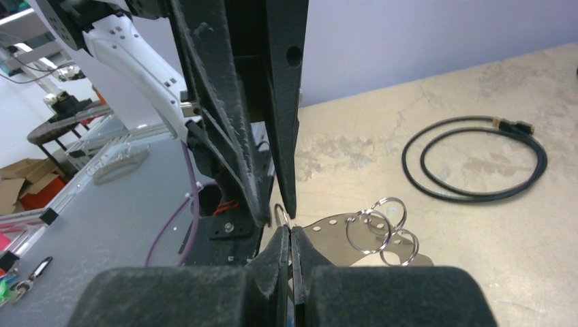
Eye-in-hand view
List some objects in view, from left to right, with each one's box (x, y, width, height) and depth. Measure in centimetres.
- cardboard box: [0, 159, 42, 21], 200.5 cm
- cardboard box: [0, 178, 25, 37], 183.0 cm
- cardboard box: [19, 173, 46, 38], 191.0 cm
- cardboard box: [25, 159, 31, 25], 200.0 cm
- coiled black cable: [401, 116, 146, 87], 40.2 cm

